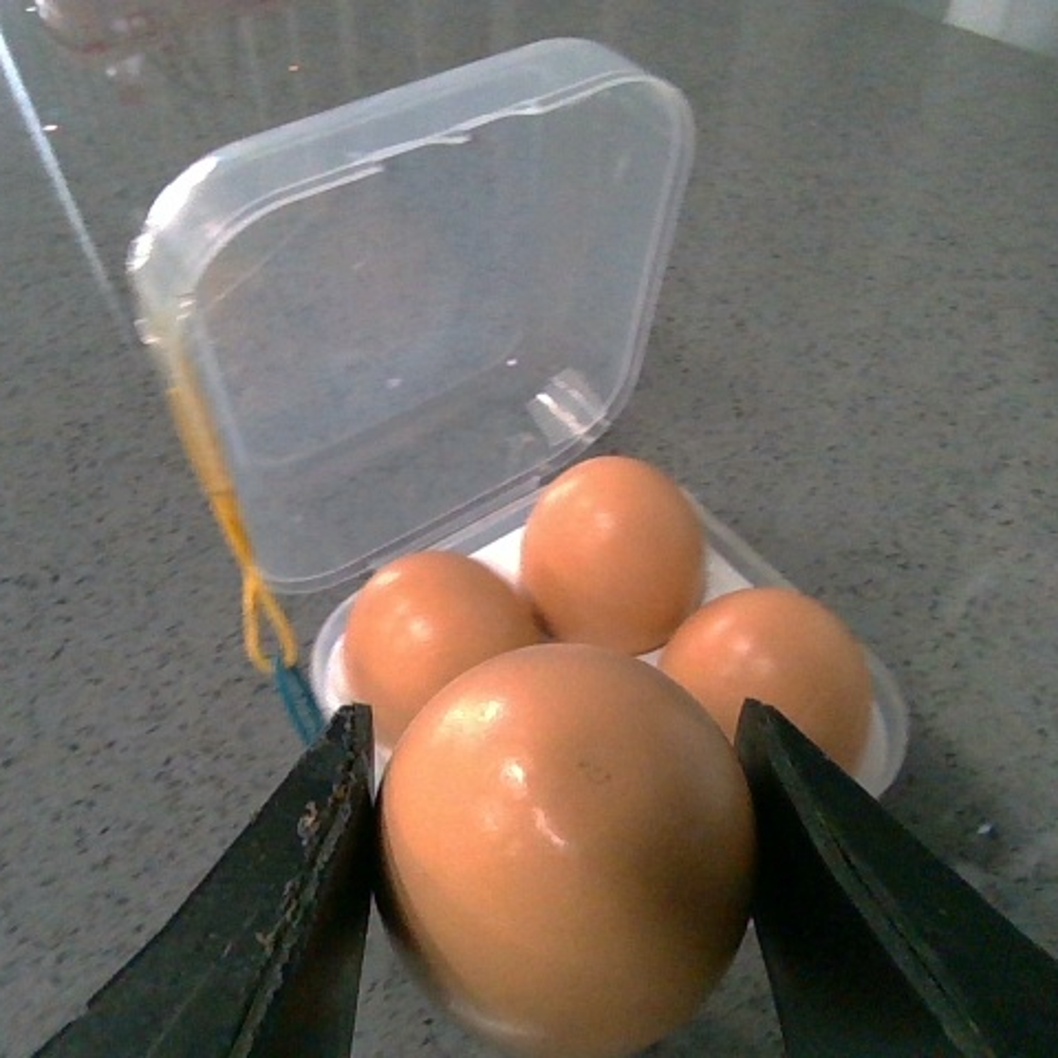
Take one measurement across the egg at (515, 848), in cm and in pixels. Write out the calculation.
Real size ≈ 3.7 cm
Endpoints: (383, 845), (755, 855)
Apparent size = √((755 − 383)² + (855 − 845)²) = 372 px
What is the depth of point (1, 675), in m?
0.241
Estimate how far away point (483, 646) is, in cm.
17.3
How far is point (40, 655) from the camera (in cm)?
24.4
